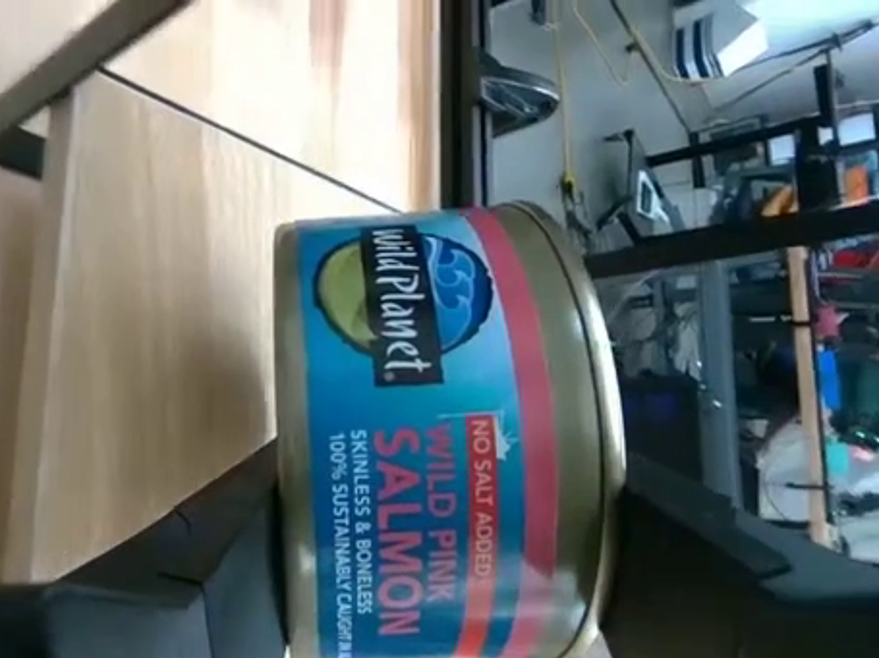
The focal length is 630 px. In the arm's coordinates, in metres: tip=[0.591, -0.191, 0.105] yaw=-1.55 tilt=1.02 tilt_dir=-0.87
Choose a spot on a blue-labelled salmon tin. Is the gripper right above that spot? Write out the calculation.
Blue-labelled salmon tin: pixel (443, 435)
Where the gripper would land: (222, 461)
Error right in the picture ≈ -0.026 m (measured parallel to the ground, though from here the point appears right of the landing spot)
Error up in the picture ≈ 0.002 m
Picture right, in the arm's axes = (cos(yaw), sin(yaw)) = (cos(-1.55), sin(-1.55)) = (0.021, -1.000)
Picture up, in the arm's axes = (-sin(yaw), cos(yaw)) = (1.000, 0.021)
Move = error right × picture right + error up × picture up = -0.026 × (0.021, -1.000) + 0.002 × (1.000, 0.021) = (0.001, 0.026) m
Goal = tip + move = (0.591, -0.191) + (0.001, 0.026) = (0.592, -0.165) m
Distance to move = √(0.001² + 0.026²) = 0.026 m
Lined up (within 0.02 m)? 0.026 ≥ 0.02, so no
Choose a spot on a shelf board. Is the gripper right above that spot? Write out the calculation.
Shelf board: pixel (238, 251)
Where the gripper would land: (222, 461)
Error right in the picture ≈ 0.000 m
Error up in the picture ≈ 0.051 m
Picture right, in the arm's axes = (cos(yaw), sin(yaw)) = (cos(-1.55), sin(-1.55)) = (0.021, -1.000)
Picture up, in the arm's axes = (-sin(yaw), cos(yaw)) = (1.000, 0.021)
Move = error right × picture right + error up × picture up = 0.000 × (0.021, -1.000) + 0.051 × (1.000, 0.021) = (0.051, 0.001) m
Goal = tip + move = (0.591, -0.191) + (0.051, 0.001) = (0.642, -0.190) m
Distance to move = √(0.051² + 0.001²) = 0.051 m
Lined up (within 0.02 m)? 0.051 ≥ 0.02, so no
